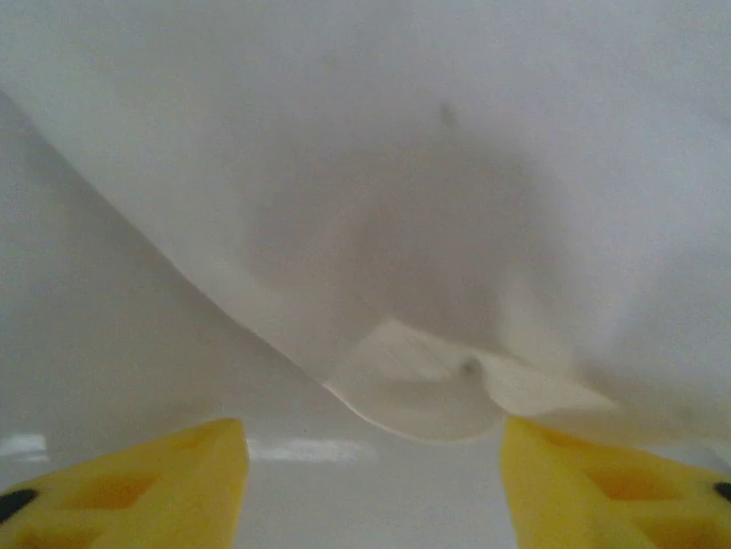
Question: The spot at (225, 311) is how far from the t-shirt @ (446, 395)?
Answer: roughly 6.5 cm

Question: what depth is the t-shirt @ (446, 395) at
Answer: It's about 12.5 cm away.

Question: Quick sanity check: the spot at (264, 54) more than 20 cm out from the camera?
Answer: No

